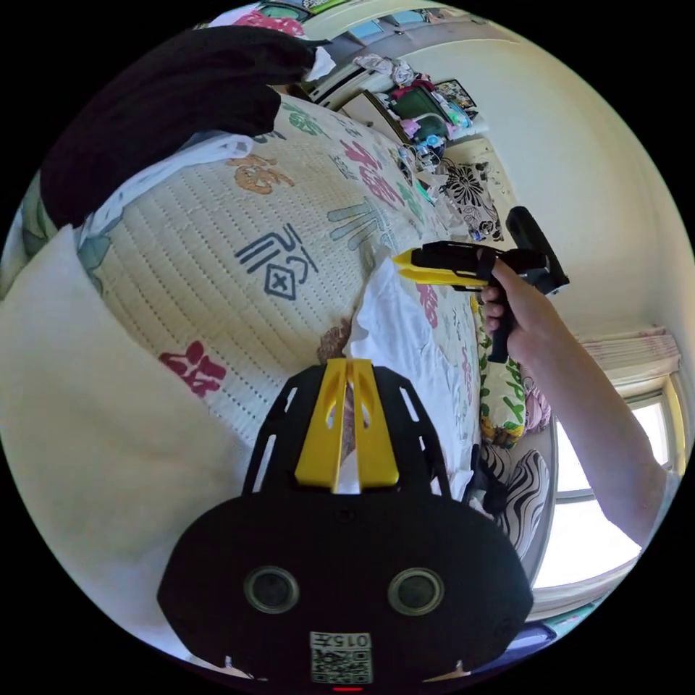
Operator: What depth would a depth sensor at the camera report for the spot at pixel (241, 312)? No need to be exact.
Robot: 119 mm.
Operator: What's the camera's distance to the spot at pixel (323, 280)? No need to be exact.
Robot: Approximately 177 mm.
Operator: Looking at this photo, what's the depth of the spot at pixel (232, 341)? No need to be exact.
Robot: It's roughly 114 mm from the lens.
